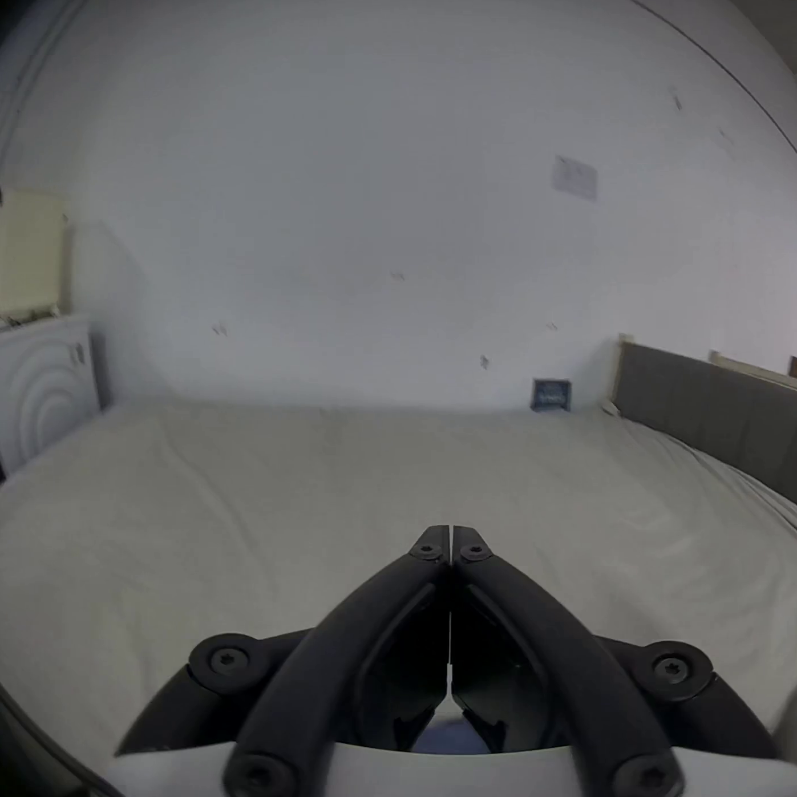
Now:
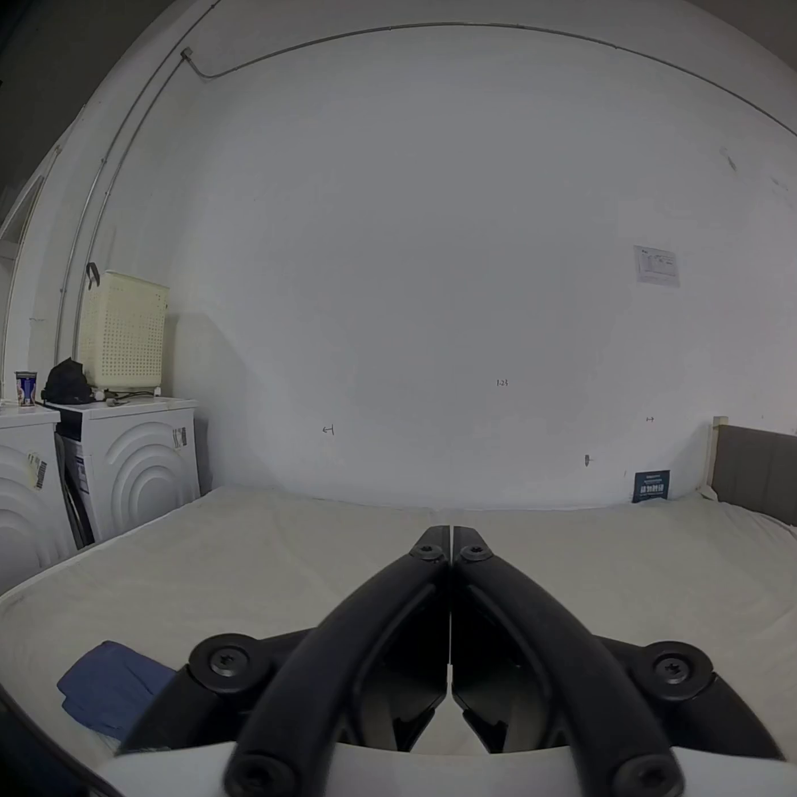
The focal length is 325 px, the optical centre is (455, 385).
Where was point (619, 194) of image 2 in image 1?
[548, 106]
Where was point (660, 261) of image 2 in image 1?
[581, 175]
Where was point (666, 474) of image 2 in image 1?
[566, 386]
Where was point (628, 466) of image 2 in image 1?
[526, 372]
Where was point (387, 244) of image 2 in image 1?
[290, 133]
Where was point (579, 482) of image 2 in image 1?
[475, 384]
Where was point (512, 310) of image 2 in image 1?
[413, 203]
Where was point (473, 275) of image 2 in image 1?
[376, 165]
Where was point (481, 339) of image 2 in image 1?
[378, 231]
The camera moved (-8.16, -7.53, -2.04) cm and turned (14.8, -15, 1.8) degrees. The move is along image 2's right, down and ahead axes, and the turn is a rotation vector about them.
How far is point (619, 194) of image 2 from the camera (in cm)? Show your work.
In image 1: (548, 106)
Lens distortion: too large to triangulate
Depth by eye ~ 114.2 cm
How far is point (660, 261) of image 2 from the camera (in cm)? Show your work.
In image 1: (581, 175)
Lens distortion: too large to triangulate
Depth by eye ~ 114.1 cm
